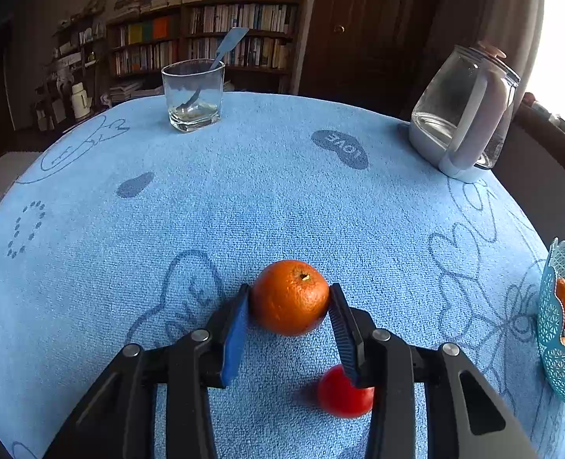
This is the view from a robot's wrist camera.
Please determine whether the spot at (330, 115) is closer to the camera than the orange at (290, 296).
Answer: No.
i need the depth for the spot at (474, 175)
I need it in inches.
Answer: 9.7
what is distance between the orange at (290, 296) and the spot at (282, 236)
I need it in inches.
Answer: 2.4
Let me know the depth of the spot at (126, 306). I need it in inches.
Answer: 4.4
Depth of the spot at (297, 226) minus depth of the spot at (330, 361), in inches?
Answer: 2.1
